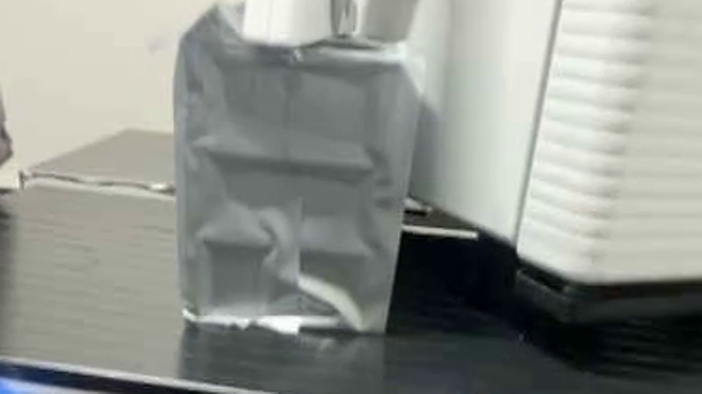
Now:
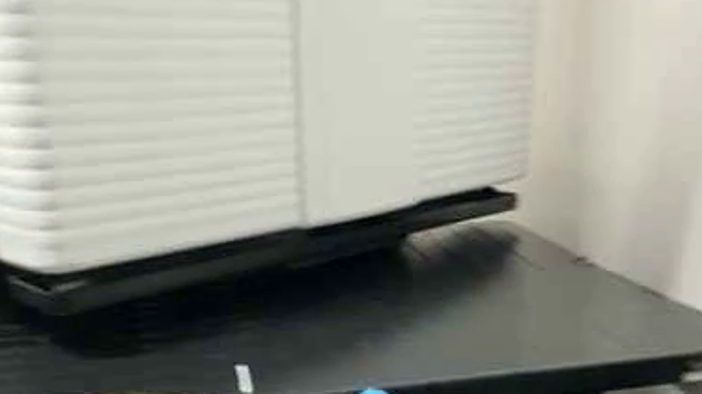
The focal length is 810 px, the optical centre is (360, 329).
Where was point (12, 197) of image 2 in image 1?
[559, 197]
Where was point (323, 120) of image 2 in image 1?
out of view
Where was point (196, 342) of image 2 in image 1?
[692, 378]
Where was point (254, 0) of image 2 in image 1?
out of view
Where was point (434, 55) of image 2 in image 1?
out of view
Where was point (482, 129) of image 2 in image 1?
out of view
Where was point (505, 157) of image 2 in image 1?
out of view
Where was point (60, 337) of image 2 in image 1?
[539, 338]
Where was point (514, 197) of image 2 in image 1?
out of view
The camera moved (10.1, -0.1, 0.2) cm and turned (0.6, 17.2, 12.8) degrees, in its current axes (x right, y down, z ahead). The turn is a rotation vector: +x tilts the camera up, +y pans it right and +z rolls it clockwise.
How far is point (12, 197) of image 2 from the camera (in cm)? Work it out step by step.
Match in image 1: (559, 197)
Lens distortion: small
Without the rotation = (559, 197) rotated by (-0.6, -17.2, -12.8) degrees = (282, 195)
Disparity in x = 282 - 12 = 270 px
Pixels from centre = 282 - 360 = -78 px
Depth = (focal length · move right - pixels from centre · move ahead) / disparity = (810 · 10.1 - (-78) · 0.2) / 270 = (8181 - (-15.6)) / 270 = 8196.6 / 270 = 30.4 cm
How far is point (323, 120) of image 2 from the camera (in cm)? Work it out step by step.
Match in image 1: out of view, so can't triangulate
Depth by eye ≈ 37.7 cm
